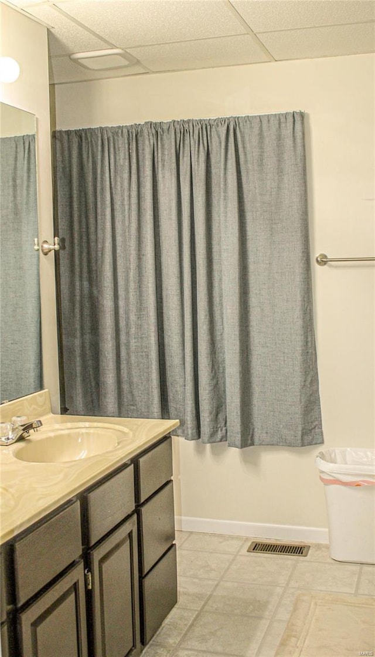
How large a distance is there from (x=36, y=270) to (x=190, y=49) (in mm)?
1210

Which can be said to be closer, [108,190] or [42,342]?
[42,342]

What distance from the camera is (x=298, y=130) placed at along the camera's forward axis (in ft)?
10.4

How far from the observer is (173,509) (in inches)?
102

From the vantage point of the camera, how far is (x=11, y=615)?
159 cm

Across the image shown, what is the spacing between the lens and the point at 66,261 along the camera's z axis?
3498 mm

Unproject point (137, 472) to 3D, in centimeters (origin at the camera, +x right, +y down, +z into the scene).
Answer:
(-16, 47, 226)

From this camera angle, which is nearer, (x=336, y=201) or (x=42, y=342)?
(x=42, y=342)

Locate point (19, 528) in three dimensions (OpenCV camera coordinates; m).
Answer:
(-0.38, 0.45, 1.56)

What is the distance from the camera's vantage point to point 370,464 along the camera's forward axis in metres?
3.20

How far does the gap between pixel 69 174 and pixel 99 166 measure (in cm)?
16

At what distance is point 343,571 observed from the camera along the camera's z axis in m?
3.00

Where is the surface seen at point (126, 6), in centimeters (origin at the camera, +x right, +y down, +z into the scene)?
(-22, -114, 244)

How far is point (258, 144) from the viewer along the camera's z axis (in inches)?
127

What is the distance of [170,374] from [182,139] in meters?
1.15

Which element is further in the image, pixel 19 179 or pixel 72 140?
pixel 72 140

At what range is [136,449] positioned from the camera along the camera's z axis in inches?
86.3

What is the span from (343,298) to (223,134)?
956mm

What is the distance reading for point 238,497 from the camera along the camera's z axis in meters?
3.46

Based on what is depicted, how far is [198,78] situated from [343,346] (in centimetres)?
146

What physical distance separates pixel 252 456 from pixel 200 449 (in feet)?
0.88
